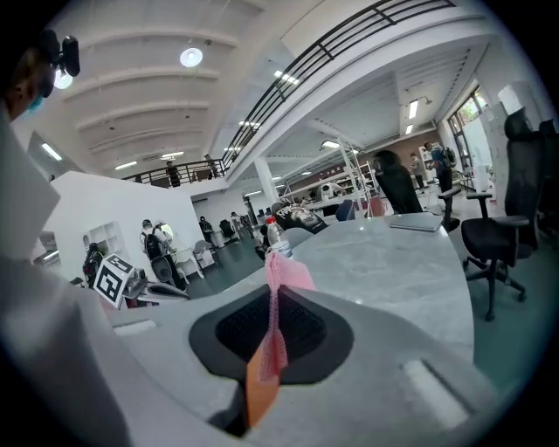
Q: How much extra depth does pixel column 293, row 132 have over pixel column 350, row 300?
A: Relative to the camera, pixel column 293, row 132 is deeper than pixel column 350, row 300 by 225 centimetres.
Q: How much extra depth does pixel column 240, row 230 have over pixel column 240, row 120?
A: Relative to the camera, pixel column 240, row 230 is deeper than pixel column 240, row 120 by 190 centimetres.
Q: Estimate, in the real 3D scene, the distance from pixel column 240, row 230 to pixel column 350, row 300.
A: Straight-line distance, pixel column 240, row 230 to pixel column 350, row 300: 540 centimetres.
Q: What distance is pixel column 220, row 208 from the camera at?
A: The z-distance from the camera to pixel column 220, row 208 is 512 centimetres.
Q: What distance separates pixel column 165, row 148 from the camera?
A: The picture puts pixel column 165, row 148 at a depth of 436 centimetres.
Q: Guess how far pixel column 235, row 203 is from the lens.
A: The camera depth at pixel column 235, row 203 is 545 centimetres.
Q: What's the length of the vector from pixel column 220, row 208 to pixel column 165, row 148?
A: Between pixel column 220, row 208 and pixel column 165, row 148, the distance is 376 centimetres.
